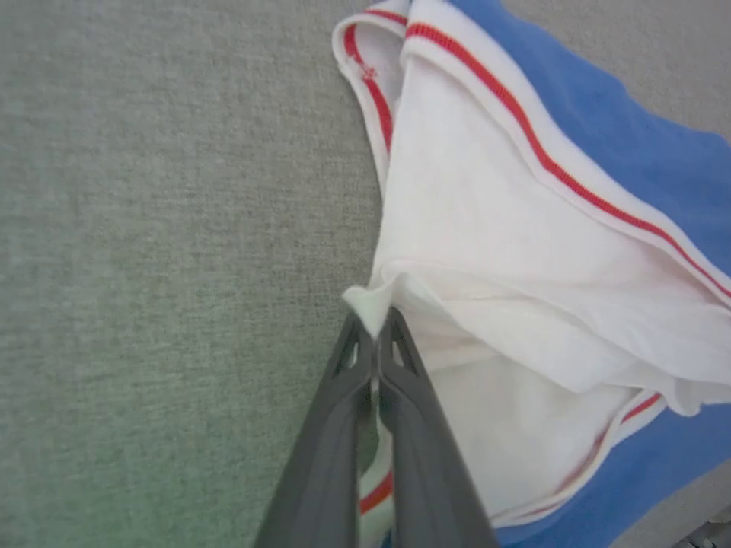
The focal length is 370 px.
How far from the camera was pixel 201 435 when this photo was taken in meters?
0.091

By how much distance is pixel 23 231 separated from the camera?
84mm

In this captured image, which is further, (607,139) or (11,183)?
(607,139)

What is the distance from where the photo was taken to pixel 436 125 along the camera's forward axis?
0.115m

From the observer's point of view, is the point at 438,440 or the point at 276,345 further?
the point at 276,345

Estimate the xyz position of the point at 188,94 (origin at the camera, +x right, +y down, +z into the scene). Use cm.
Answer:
(-4.6, -4.7, 9.9)

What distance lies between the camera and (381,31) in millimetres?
118

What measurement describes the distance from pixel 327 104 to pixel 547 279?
89mm

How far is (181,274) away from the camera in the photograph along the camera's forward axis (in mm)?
93

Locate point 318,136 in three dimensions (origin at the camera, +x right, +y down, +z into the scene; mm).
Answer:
(-14, -40, 108)

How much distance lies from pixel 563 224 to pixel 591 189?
0.77 inches

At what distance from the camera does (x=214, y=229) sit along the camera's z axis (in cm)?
9.6

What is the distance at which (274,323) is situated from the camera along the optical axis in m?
0.098

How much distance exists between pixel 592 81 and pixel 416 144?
95mm

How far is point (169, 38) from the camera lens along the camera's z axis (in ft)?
0.329

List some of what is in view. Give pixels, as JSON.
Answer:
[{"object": "white sleeve", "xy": [370, 304]}, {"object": "sleeve cloth", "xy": [528, 304]}]

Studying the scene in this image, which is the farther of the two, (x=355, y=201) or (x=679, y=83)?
(x=679, y=83)

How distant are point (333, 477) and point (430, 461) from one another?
0.62 inches
